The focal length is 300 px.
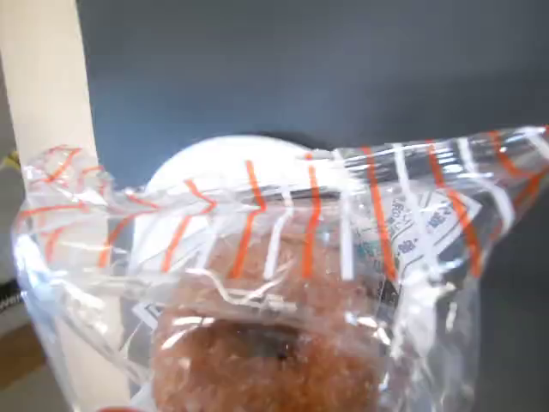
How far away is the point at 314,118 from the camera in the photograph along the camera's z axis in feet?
0.575

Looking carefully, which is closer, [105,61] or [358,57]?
[358,57]

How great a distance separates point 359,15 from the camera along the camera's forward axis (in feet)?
0.497

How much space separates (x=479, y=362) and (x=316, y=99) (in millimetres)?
182

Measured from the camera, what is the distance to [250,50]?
0.180m

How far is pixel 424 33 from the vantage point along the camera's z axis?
142 mm

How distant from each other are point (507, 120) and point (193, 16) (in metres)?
0.186

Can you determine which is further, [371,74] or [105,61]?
[105,61]

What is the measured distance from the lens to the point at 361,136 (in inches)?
6.56

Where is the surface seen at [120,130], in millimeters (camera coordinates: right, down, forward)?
(-112, -82, 257)

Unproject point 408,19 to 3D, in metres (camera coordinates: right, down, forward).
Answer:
(0.076, -0.099, 0.143)

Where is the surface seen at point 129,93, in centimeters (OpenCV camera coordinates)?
(-9.6, -10.5, 23.8)

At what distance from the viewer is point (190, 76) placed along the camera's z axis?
20.5cm

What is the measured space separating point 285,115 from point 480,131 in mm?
100

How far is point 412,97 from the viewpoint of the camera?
0.497 ft

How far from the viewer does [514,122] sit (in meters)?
0.136

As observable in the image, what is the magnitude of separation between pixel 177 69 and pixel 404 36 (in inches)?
5.58

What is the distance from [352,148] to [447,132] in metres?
0.045

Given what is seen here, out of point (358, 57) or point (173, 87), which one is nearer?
point (358, 57)

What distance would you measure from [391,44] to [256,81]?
0.076m

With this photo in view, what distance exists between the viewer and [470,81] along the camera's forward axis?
0.140 meters
